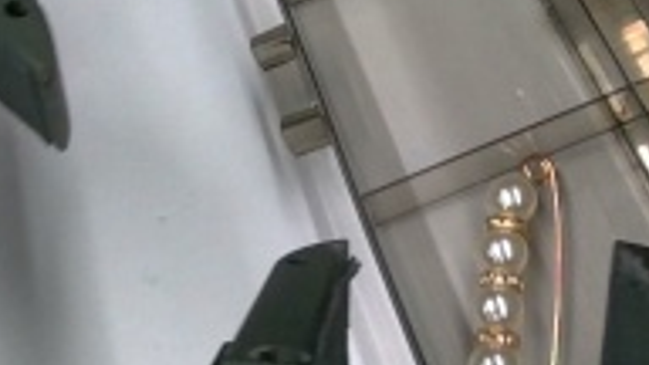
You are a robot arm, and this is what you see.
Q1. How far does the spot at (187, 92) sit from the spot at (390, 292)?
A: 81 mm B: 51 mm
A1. A

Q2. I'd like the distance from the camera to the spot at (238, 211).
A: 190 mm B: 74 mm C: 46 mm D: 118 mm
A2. A

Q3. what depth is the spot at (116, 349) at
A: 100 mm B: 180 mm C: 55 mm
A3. B

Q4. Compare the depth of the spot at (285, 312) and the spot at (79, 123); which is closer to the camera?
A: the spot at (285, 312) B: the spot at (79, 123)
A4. A

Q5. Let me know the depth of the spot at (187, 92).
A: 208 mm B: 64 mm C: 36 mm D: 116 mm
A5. A

